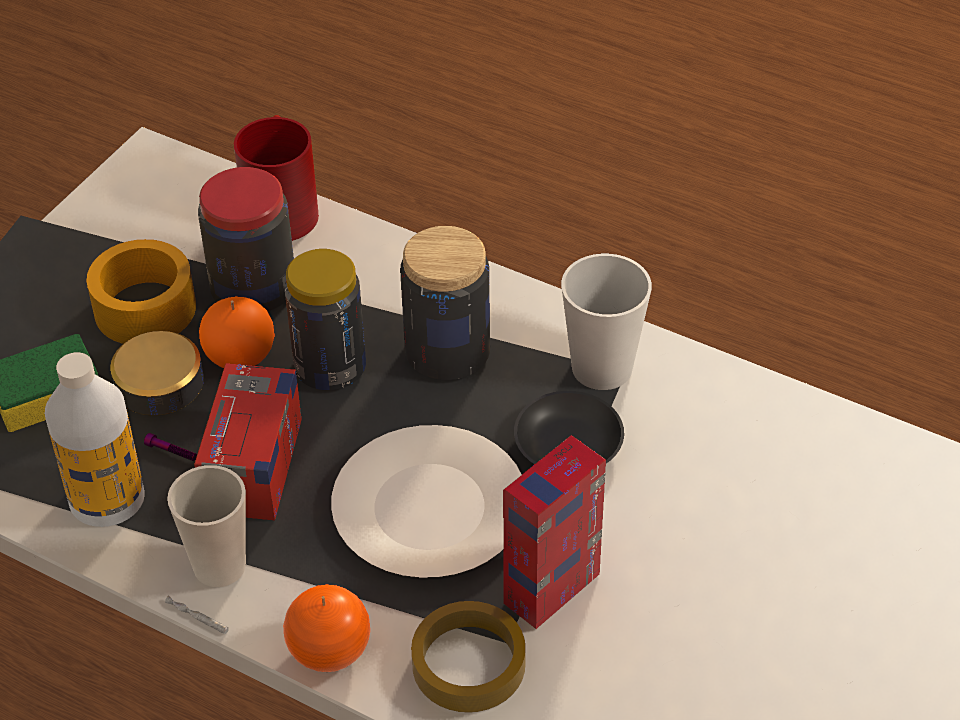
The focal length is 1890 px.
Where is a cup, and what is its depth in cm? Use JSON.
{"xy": [604, 335], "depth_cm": 173.4}
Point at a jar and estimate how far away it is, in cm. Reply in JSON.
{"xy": [325, 319], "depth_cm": 172.8}
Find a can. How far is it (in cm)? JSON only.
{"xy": [157, 372], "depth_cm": 177.7}
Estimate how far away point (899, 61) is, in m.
3.467
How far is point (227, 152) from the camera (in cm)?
331.3
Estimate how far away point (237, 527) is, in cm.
159.6
